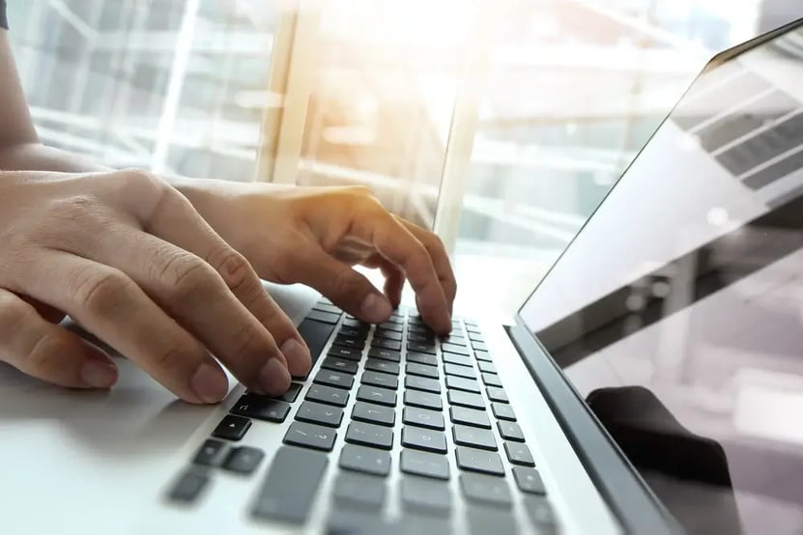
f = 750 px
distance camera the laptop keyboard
About 251 mm
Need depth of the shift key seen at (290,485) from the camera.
About 204 mm
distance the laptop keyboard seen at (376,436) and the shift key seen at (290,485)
About 52 mm
